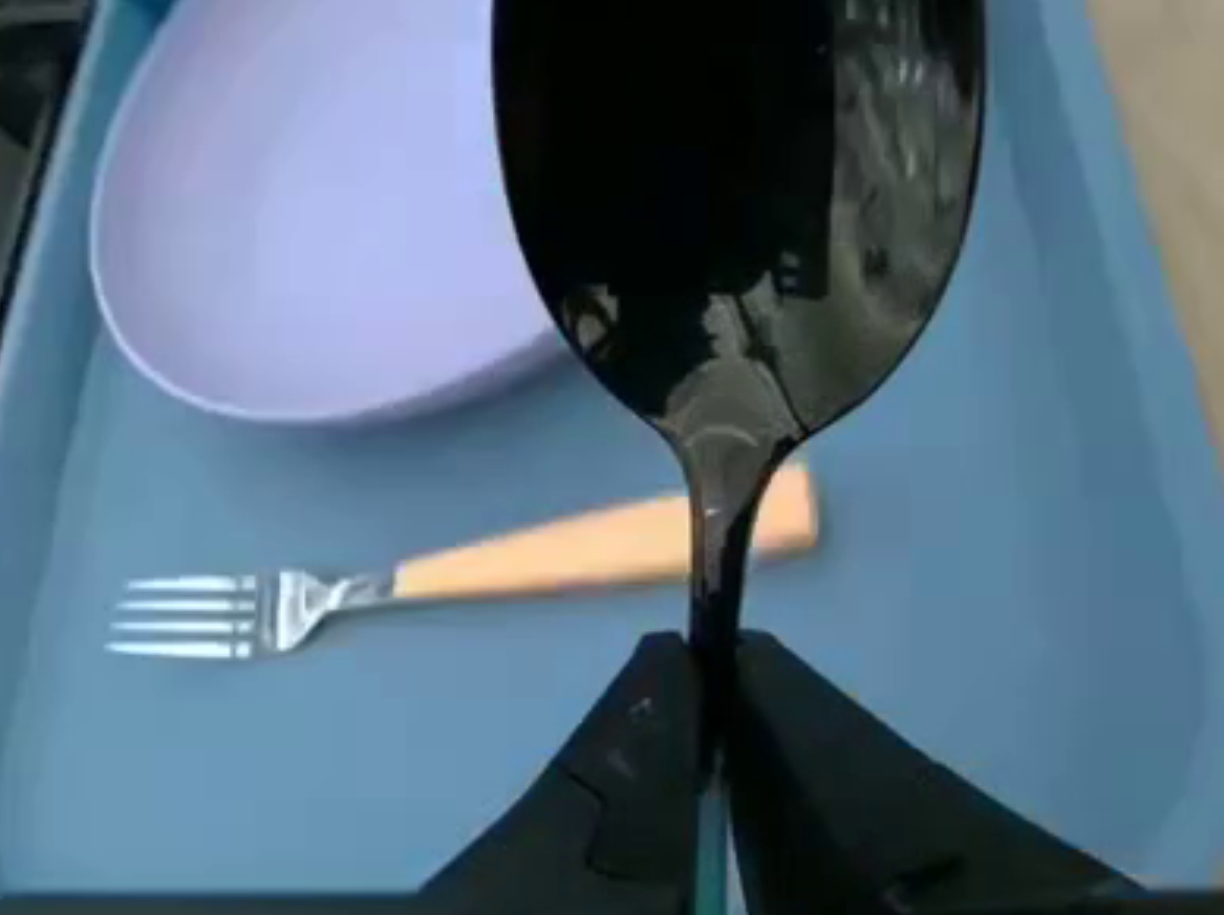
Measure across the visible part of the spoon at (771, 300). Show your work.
Actual size ≈ 3.7 cm
Edges: (542, 300), (939, 300)
Size in pixels = 939 − 542 = 397 px
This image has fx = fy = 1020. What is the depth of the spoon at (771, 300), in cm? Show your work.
Depth = focal length × actual size / size in pixels = 1020 × 3.7 / 397 = 9.5 cm
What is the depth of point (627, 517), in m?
0.246
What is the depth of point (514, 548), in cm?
25.7
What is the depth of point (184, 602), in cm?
30.8
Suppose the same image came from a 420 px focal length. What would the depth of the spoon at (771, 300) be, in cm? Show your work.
Depth = focal length × actual size / size in pixels = 420 × 3.7 / 397 = 3.9 cm
